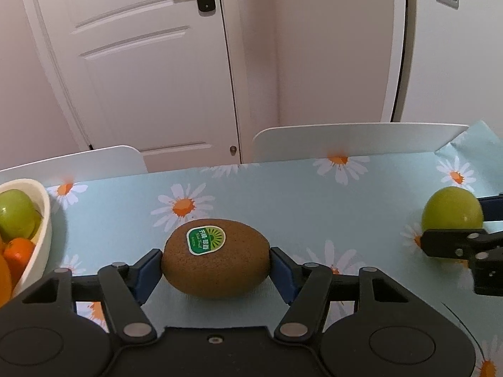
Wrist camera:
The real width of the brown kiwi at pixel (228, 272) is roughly 5.6 cm.
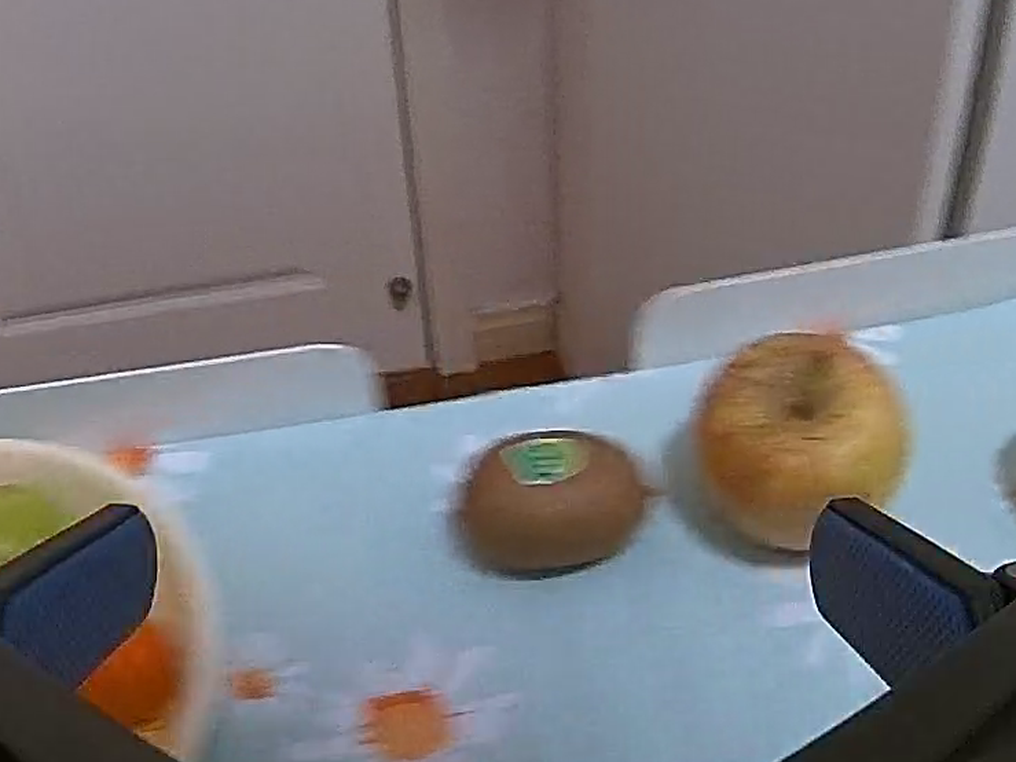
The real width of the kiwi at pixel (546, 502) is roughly 4.4 cm.
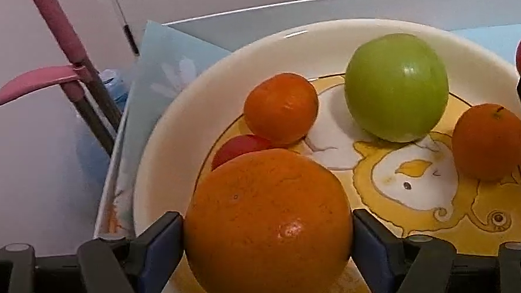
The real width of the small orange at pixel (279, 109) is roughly 3.4 cm.
